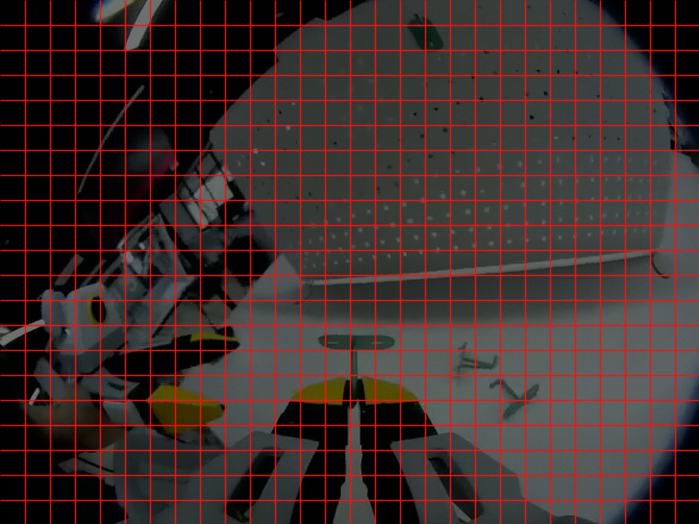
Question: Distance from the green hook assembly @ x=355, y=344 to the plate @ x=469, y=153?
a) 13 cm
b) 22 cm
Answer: b) 22 cm

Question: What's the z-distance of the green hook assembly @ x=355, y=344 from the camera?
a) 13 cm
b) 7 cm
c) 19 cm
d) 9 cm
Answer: a) 13 cm

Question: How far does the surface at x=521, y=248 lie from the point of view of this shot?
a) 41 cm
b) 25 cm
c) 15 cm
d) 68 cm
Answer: b) 25 cm

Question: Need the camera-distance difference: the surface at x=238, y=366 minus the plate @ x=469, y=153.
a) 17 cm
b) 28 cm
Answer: a) 17 cm

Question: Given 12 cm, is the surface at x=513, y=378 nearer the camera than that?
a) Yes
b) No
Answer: b) No

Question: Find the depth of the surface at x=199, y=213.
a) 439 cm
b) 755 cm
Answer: a) 439 cm

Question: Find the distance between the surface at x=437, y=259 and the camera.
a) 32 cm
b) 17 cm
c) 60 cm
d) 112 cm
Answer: a) 32 cm

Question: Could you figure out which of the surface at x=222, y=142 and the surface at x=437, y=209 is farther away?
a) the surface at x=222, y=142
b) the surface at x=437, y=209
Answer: a) the surface at x=222, y=142

